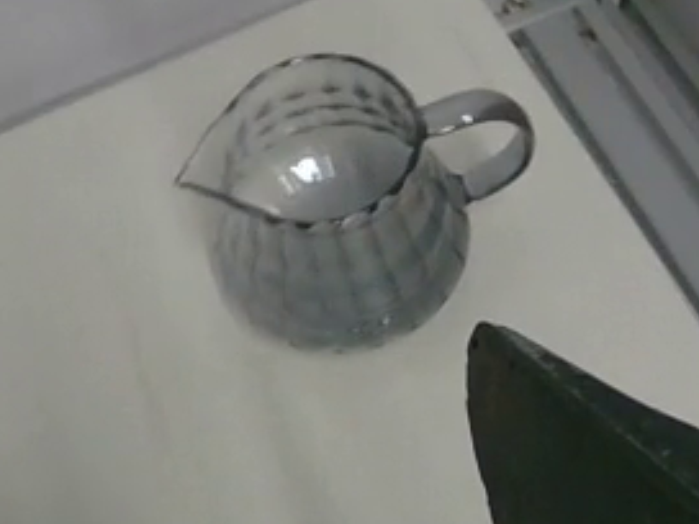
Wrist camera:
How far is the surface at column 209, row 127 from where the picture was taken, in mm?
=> Approx. 490 millimetres
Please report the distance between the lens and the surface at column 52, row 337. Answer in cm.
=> Approx. 44.9 centimetres
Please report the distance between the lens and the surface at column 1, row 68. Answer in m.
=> Approx. 0.461 metres
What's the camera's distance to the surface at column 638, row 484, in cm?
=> Approx. 9.3 centimetres
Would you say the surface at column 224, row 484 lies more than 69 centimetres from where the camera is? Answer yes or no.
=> No
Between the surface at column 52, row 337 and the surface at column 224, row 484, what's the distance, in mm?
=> Approx. 107 millimetres
